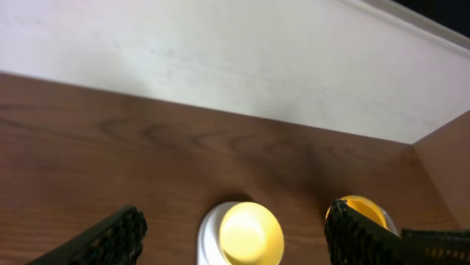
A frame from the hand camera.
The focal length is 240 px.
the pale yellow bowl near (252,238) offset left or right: Right 29 mm
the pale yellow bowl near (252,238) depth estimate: 447 mm
